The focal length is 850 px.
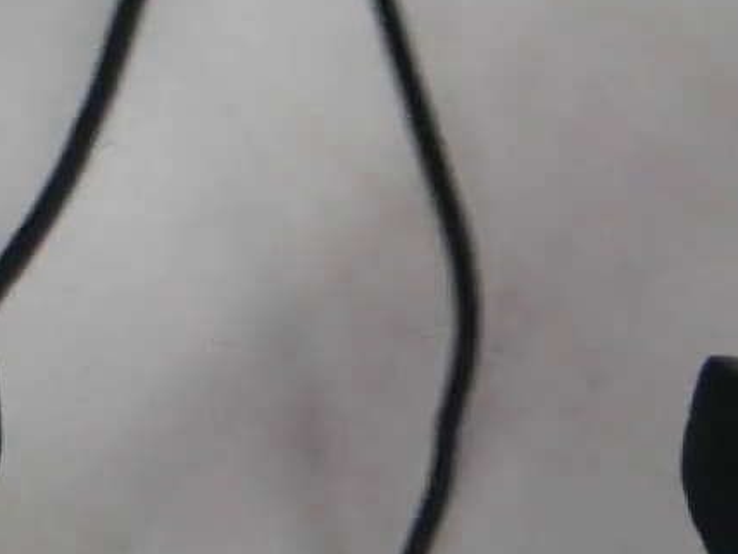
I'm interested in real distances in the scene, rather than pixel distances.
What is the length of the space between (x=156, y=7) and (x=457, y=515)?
0.179m

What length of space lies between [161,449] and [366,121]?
118mm

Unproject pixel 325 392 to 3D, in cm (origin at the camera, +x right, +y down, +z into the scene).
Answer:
(-1.4, 3.5, 26.4)

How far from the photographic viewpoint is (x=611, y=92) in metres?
0.257

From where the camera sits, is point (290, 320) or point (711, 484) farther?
point (290, 320)

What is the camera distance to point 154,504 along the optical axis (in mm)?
266

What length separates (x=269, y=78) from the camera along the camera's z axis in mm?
251

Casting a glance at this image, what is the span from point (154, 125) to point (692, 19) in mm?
164

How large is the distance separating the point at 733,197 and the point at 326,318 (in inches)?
5.02

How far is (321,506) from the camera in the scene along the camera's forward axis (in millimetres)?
268

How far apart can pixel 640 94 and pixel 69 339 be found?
18.8 centimetres

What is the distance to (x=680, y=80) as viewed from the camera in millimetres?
257

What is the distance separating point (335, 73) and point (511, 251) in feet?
0.248

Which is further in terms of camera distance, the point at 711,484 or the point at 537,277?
the point at 537,277

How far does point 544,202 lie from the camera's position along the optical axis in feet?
0.851

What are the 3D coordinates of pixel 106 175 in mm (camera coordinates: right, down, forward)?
(-79, -31, 252)

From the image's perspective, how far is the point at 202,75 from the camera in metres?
0.250

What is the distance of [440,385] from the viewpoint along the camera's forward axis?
26.5 centimetres

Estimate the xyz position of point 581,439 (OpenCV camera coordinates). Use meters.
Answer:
(0.064, 0.048, 0.269)

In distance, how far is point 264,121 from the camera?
25.2 centimetres
